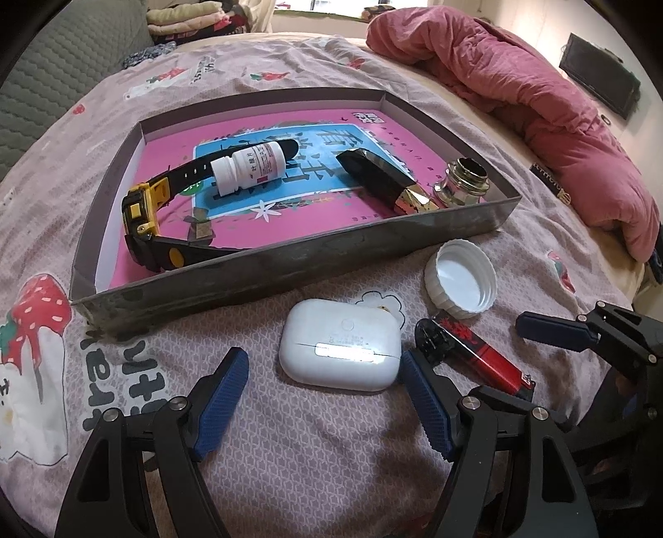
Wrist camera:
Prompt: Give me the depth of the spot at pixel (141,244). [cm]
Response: 9.5 centimetres

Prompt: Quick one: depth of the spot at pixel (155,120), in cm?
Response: 18.3 centimetres

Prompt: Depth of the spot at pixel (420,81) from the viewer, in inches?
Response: 20.3 inches

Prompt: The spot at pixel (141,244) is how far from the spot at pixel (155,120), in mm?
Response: 203 millimetres

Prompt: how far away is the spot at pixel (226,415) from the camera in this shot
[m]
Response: 0.084 metres

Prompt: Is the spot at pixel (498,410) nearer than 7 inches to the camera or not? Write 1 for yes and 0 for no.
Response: 1

